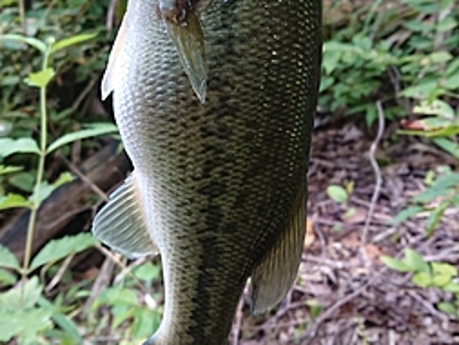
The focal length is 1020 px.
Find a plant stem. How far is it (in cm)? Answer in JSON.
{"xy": [39, 173], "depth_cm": 78.2}
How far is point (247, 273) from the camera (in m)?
0.630
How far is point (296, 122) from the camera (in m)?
0.595
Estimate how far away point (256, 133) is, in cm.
59.5
